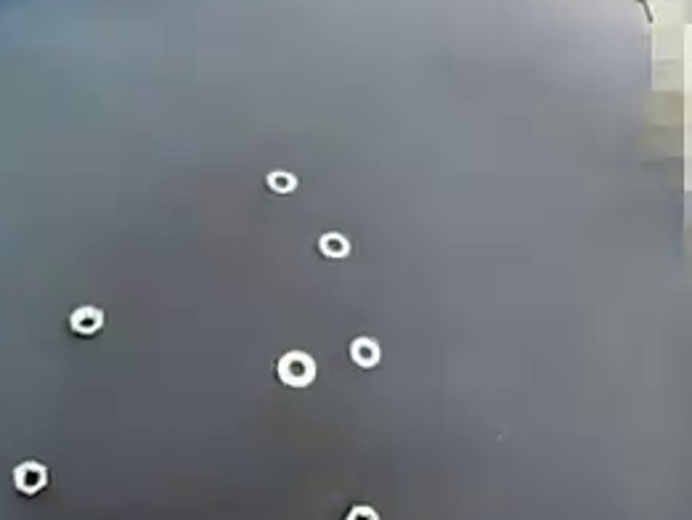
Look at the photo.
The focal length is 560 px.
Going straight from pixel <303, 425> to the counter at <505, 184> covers 141 millimetres.
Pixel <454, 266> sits 196 millimetres from the camera.
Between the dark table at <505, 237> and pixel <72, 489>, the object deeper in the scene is the dark table at <505, 237>.
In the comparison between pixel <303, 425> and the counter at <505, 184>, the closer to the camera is pixel <303, 425>.
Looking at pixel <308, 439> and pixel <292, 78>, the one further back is pixel <292, 78>.
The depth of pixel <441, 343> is 175 millimetres.
